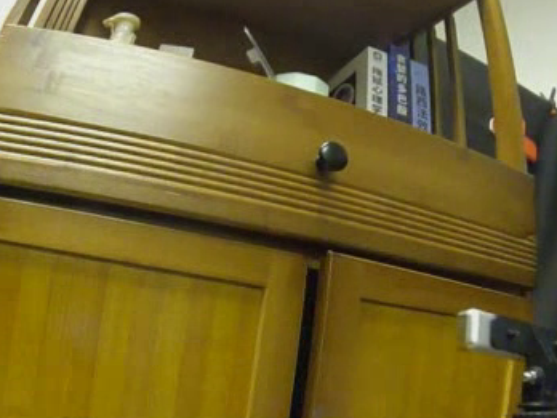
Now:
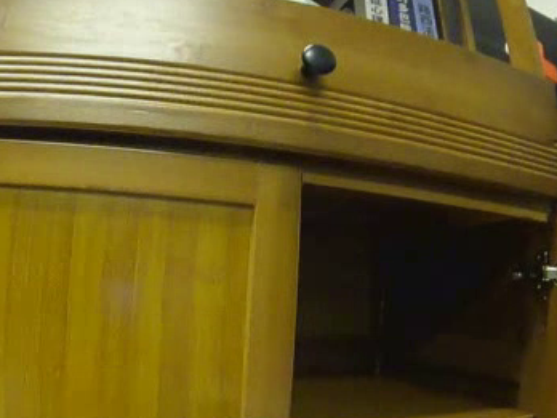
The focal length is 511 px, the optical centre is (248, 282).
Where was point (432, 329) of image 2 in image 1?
hidden
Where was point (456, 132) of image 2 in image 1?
[444, 223]
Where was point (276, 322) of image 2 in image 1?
[274, 389]
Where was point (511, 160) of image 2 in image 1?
[489, 253]
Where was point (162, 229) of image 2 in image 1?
[184, 302]
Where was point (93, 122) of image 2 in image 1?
[130, 199]
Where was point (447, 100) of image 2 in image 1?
[438, 193]
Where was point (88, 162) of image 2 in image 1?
[123, 236]
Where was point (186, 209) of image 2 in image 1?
[206, 285]
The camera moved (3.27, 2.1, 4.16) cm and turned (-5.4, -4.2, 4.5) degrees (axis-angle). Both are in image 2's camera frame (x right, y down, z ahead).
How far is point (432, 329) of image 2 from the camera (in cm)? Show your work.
Same point in image 1: hidden, so can't triangulate
Estimated depth ≈ 59.3 cm
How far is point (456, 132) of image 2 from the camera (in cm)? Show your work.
Same point in image 1: (444, 223)
Lens distortion: too large to triangulate
Estimated depth ≈ 36.0 cm
